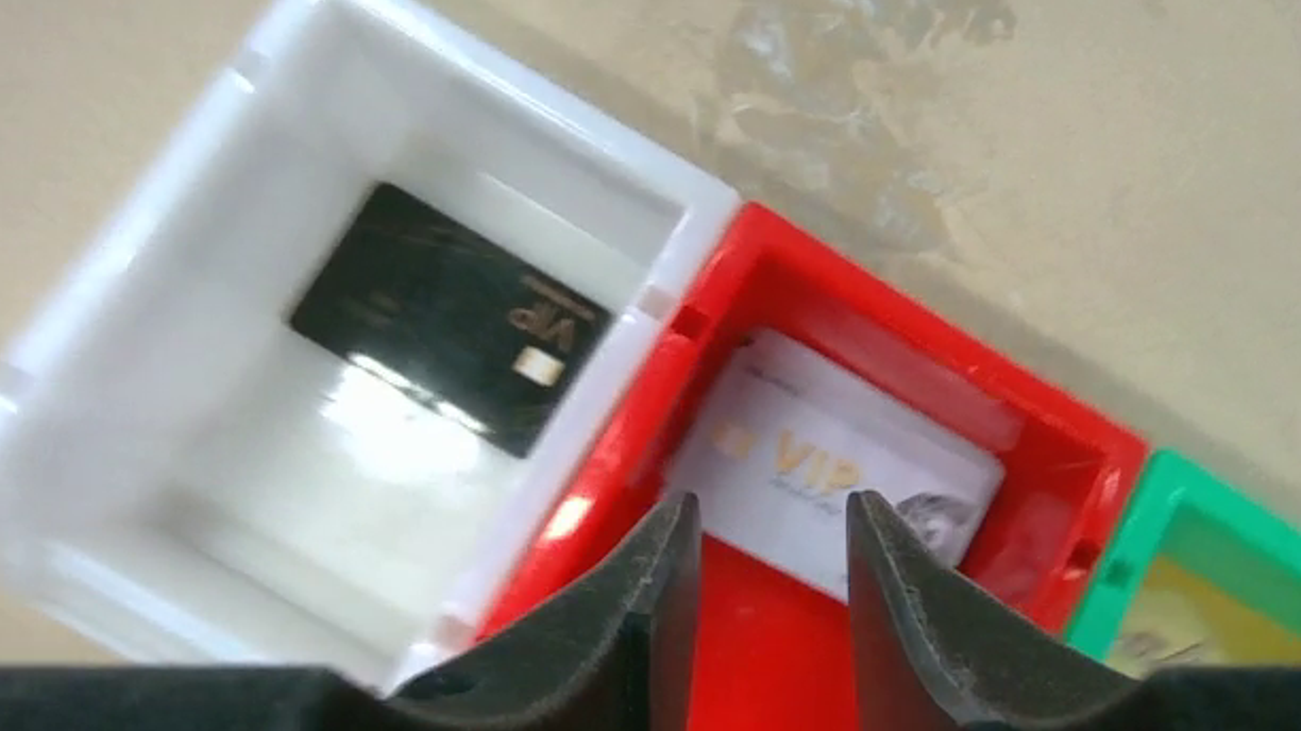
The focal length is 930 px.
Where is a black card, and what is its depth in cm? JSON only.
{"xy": [453, 315], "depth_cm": 28.7}
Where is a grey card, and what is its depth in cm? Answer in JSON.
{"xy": [830, 466], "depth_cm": 27.4}
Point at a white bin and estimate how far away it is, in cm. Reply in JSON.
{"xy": [141, 296], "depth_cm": 21.7}
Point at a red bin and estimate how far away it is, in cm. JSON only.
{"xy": [930, 326], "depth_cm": 22.9}
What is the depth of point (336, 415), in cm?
28.3
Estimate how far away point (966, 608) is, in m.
0.094
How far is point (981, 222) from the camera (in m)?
0.317
